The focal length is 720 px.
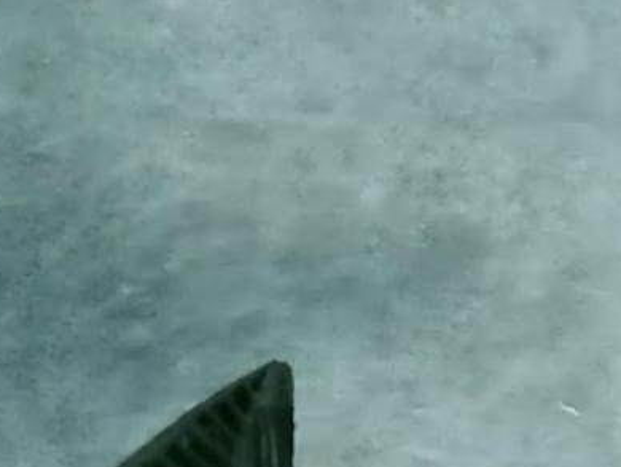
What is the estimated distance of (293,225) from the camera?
17.3 cm

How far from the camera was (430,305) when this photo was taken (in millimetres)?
172

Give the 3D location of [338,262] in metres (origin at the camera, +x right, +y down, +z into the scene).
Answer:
(0.007, 0.007, 0.172)

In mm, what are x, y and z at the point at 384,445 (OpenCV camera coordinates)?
(18, 51, 170)

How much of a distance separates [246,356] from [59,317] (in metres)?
0.045

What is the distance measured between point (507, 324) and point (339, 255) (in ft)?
0.143

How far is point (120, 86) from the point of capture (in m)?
0.175

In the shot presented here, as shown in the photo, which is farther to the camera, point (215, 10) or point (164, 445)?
point (215, 10)

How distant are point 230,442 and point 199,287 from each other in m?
0.074

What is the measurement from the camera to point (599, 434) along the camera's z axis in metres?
0.169

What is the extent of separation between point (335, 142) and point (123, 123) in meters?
0.050

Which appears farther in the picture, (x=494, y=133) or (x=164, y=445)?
(x=494, y=133)

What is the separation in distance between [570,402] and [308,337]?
0.065 meters

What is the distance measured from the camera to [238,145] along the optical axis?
0.173 meters

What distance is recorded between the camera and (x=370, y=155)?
6.77 inches

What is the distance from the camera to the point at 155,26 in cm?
17.6

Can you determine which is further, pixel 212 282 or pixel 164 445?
pixel 212 282

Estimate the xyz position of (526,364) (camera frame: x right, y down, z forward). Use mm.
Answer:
(52, 32, 170)

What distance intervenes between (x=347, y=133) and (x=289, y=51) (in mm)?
24

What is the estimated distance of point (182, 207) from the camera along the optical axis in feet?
0.568

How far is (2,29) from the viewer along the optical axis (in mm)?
176
